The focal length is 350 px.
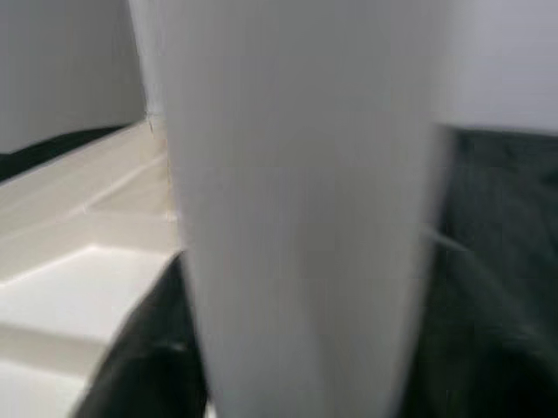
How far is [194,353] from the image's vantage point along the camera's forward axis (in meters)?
0.059

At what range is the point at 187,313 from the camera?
0.207ft

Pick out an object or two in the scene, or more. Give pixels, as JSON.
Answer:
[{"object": "leg", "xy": [305, 199]}]

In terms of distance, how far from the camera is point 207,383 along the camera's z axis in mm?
60

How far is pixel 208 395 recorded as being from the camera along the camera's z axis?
0.194 ft
